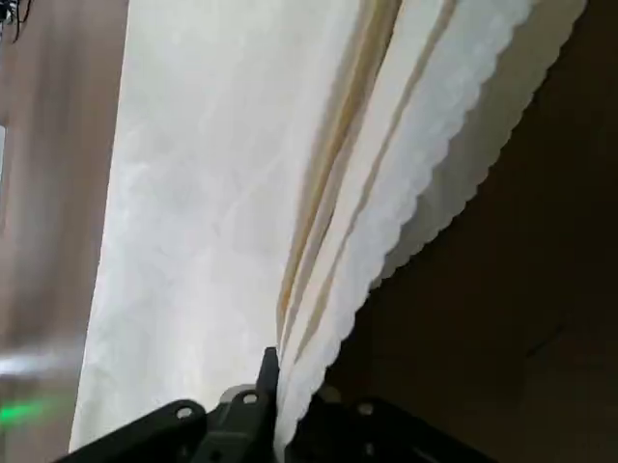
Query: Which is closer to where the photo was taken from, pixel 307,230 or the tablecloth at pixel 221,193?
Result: That would be pixel 307,230.
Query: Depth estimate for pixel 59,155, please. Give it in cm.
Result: Depth: 57 cm.
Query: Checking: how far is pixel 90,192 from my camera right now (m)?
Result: Its depth is about 0.45 m.
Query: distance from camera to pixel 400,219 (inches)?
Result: Close to 5 in.
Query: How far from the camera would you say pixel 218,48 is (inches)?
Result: Somewhere near 9 in.
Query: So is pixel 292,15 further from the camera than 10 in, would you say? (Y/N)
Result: N
